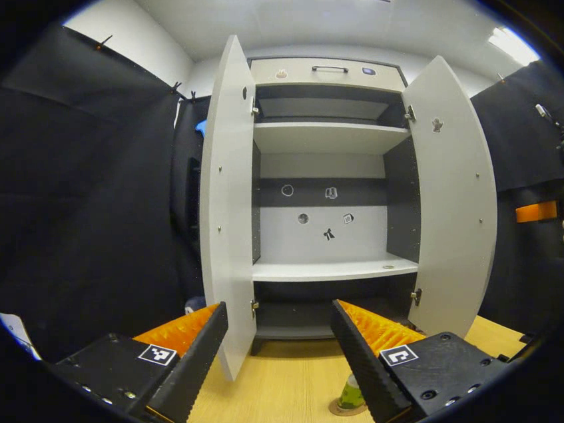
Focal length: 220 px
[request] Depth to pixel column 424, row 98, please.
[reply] around 0.381 metres
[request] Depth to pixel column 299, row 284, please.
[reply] around 0.703 metres
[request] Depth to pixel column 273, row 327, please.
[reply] around 0.513 metres
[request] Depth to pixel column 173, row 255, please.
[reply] around 1.020 metres
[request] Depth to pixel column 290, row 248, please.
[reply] around 0.750 metres
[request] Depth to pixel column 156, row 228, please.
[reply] around 0.909 metres
